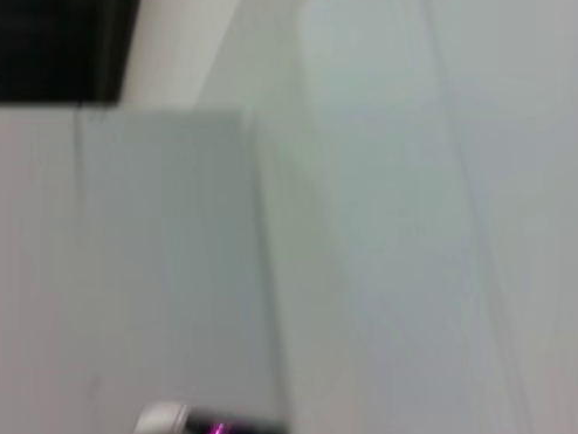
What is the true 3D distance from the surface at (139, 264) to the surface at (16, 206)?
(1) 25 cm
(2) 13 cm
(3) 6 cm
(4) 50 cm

1

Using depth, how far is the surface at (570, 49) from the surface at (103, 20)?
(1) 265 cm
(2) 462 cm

1

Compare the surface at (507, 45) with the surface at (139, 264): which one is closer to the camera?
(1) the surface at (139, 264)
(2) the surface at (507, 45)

2

